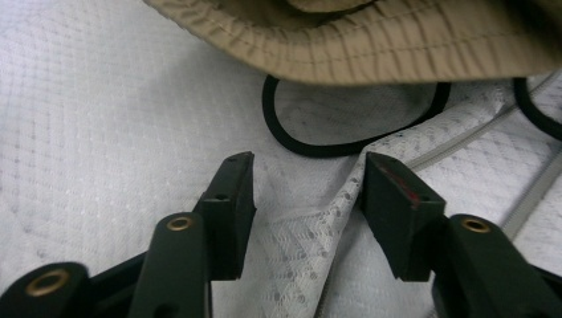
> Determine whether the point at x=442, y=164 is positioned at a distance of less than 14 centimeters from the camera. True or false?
True.
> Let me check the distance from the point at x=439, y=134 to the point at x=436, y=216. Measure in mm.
Just about 46 millimeters.
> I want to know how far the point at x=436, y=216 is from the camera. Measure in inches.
3 inches.
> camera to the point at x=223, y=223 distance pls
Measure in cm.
It's about 7 centimeters away.
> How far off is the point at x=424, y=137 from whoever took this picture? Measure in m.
Approximately 0.10 meters.
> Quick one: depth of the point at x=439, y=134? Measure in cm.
Maybe 10 centimeters.
